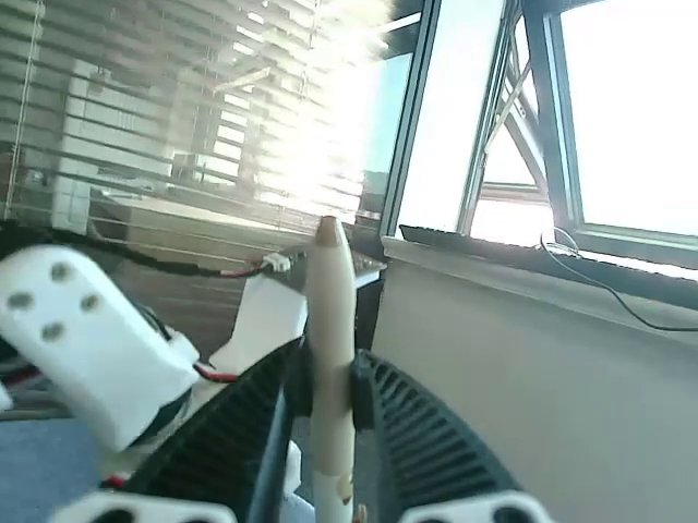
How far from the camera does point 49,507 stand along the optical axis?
1.386 feet

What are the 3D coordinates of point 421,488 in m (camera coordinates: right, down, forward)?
(0.010, 0.037, 0.081)

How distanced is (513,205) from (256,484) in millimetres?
990

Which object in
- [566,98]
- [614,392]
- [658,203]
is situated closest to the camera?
[614,392]

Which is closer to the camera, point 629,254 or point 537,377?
point 537,377

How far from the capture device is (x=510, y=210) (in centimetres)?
100.7

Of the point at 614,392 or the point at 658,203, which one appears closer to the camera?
the point at 614,392

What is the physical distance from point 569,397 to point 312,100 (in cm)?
53.2

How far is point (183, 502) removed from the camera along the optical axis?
0.244ft

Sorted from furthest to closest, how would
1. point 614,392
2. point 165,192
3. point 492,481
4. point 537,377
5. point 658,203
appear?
point 658,203 > point 165,192 > point 537,377 > point 614,392 > point 492,481

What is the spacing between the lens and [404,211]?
850mm

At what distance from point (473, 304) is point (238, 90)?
430 millimetres

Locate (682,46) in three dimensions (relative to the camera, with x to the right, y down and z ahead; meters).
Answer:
(0.473, -0.320, 0.725)

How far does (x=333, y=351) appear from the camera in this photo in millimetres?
119

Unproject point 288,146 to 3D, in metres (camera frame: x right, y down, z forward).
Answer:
(-0.109, -0.171, 0.729)

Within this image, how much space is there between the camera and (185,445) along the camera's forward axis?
0.290ft

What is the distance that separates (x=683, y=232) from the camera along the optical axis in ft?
2.441

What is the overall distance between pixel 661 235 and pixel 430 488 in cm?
82.0

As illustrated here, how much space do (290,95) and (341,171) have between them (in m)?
0.140

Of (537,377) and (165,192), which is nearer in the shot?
(537,377)

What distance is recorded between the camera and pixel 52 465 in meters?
0.482

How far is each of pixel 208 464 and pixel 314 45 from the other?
736 millimetres

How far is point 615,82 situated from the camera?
2.668ft
